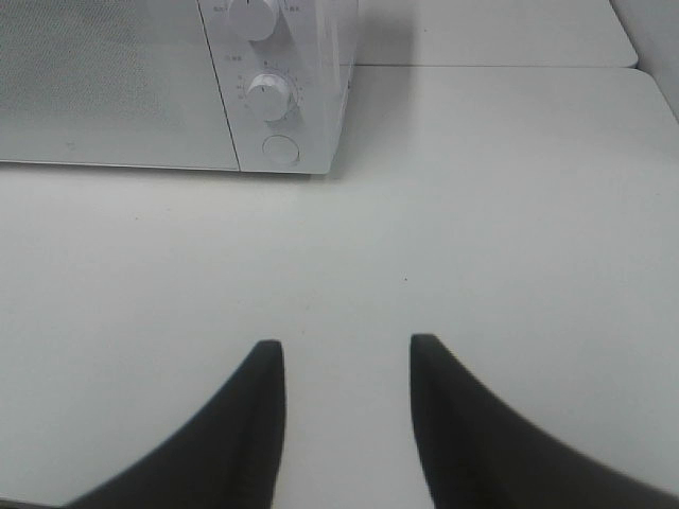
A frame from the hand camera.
Tell which is farther away: point (x=368, y=444) or point (x=317, y=181).
Answer:
point (x=317, y=181)
Point (x=67, y=409) is how far from the camera in mm?
Answer:
384 mm
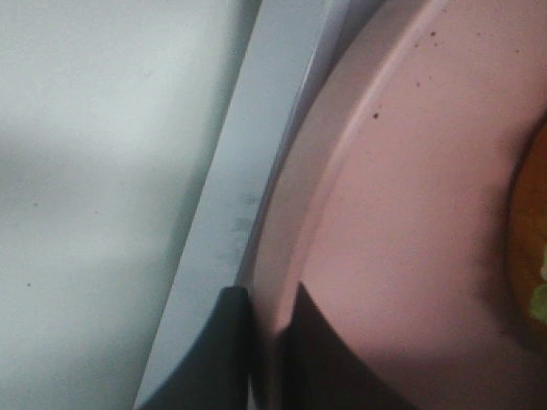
Tell which is farther away: point (x=342, y=103) or point (x=28, y=147).
Answer:
point (x=28, y=147)
Point (x=373, y=338) is how far from the camera in mm?
Answer:
143 mm
